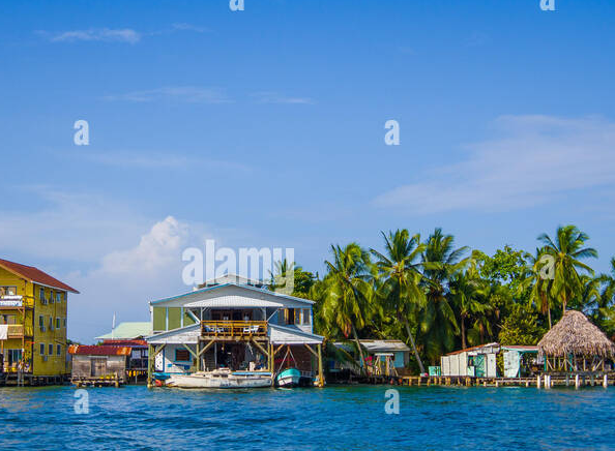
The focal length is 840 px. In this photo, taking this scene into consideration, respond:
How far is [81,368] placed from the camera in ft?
215

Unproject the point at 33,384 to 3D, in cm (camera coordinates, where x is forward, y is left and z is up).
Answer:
(6145, 2066, -1195)

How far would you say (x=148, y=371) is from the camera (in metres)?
56.8

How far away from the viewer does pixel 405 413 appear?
36.3 metres

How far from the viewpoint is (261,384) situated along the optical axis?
53.4m

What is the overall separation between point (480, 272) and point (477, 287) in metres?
3.86

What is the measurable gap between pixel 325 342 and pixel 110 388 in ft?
55.4

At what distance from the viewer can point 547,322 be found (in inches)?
2917

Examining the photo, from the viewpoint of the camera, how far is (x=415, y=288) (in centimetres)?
6595

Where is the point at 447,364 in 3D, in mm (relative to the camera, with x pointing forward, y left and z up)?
(70351, -11570, -11624)

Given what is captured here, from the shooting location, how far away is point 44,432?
26.6m

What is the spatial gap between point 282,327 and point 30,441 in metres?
32.6

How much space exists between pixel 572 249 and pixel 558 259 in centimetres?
134

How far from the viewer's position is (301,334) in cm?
5526

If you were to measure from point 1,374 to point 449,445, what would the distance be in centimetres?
4554

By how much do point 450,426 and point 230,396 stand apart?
2095 centimetres

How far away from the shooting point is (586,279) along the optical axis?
6672 centimetres

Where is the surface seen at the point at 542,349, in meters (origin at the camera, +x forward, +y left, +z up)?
(60.78, -16.53, -8.87)
